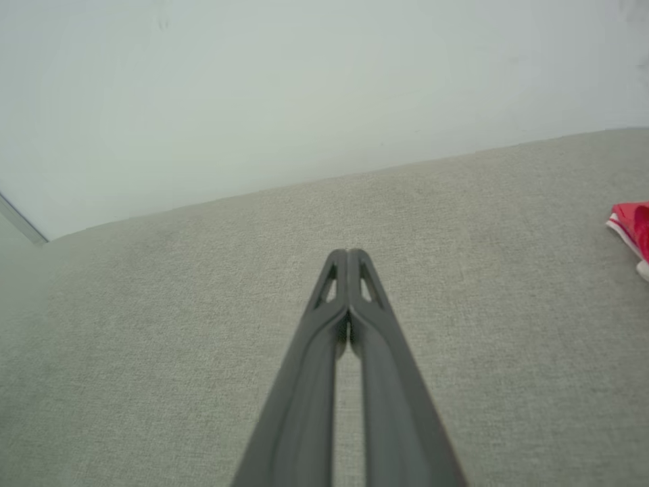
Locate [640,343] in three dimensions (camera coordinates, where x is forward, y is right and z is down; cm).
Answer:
(18.7, 19.5, 6.2)

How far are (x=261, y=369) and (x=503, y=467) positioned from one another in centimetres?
16.8

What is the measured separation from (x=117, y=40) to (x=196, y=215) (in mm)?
362

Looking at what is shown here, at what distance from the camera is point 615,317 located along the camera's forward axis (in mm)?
203

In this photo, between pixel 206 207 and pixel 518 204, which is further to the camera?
pixel 206 207

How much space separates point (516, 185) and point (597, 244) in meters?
0.109

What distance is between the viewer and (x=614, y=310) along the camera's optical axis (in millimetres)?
206

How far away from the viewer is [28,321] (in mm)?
409

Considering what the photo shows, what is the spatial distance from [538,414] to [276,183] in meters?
0.624

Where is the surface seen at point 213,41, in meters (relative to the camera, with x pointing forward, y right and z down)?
(0.562, -0.188, -0.342)

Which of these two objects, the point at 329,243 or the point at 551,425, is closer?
the point at 551,425

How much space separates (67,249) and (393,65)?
639 mm

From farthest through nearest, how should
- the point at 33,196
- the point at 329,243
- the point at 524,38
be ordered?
1. the point at 33,196
2. the point at 524,38
3. the point at 329,243

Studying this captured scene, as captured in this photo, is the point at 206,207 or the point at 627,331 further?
the point at 206,207

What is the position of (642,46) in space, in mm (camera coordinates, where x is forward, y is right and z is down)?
(455, 489, -304)

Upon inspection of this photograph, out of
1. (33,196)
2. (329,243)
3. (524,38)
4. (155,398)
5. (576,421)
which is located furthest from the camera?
(33,196)

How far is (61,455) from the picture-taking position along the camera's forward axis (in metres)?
0.255

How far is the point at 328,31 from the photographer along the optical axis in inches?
20.63

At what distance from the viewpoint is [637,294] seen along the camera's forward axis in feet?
0.687

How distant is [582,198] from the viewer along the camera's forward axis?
0.959ft

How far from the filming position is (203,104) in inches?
24.96

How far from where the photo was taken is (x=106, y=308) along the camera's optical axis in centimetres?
37.7

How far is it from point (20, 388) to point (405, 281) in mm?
376
